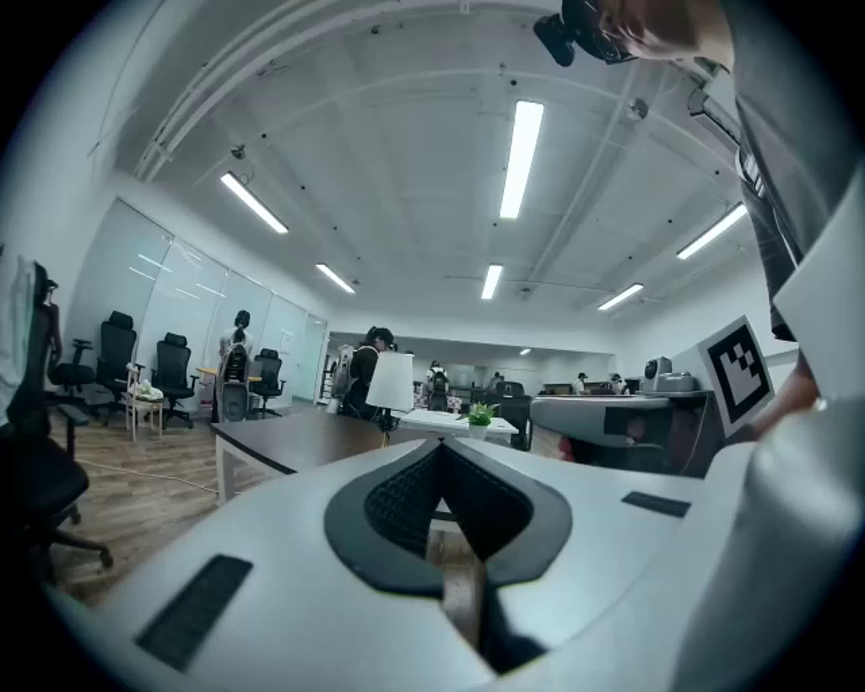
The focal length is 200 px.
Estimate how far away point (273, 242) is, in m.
3.138
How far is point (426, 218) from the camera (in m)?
3.142
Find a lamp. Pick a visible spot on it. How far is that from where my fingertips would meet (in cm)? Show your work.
Where the fingertips would meet: at (448, 436), depth: about 11.0 cm
Lamp: at (392, 388), depth: about 61.9 cm
Ahead = object depth - fingertip depth = 61.9 - 11.0 = 50.9 cm
Right of the fingertips: about -13.9 cm
Down from the fingertips: about 9.0 cm
Distance = sqrt(ahead^2 + right^2 + down^2) = sqrt(50.9^2 + (-13.9)^2 + 9.0^2) = 53.5 cm
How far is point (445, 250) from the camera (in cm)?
395.9
